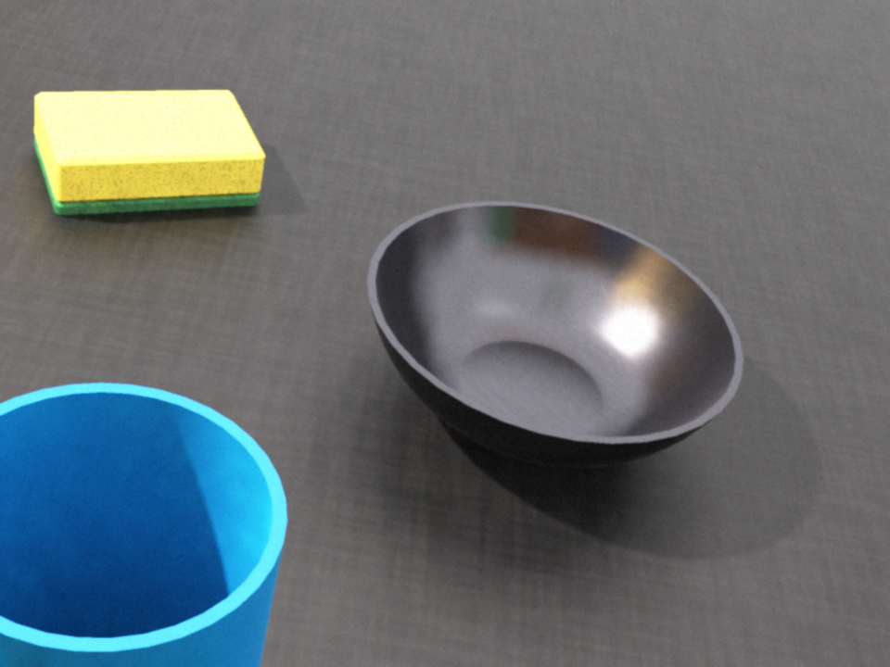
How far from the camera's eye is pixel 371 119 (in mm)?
652

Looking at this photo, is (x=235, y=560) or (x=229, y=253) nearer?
(x=235, y=560)

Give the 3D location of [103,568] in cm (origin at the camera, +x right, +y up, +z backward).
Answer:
(-8.8, -6.1, -33.1)

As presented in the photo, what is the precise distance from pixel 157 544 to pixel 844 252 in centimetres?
43.3

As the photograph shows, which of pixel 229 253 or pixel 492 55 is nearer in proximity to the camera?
pixel 229 253

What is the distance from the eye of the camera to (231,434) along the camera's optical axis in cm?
29.1

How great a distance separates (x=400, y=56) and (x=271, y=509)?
0.479 meters

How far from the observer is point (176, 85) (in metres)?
0.638

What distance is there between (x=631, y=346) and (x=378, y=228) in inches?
5.11

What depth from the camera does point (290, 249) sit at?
0.549 m

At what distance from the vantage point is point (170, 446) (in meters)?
0.303

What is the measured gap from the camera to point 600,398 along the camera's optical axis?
0.506 meters

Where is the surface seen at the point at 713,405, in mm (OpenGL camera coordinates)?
(96, -26, -457)

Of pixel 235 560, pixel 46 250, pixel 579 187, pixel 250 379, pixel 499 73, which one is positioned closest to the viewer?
pixel 235 560

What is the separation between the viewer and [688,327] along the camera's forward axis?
510 mm

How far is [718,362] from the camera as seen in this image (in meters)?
0.487

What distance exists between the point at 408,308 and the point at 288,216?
97 mm
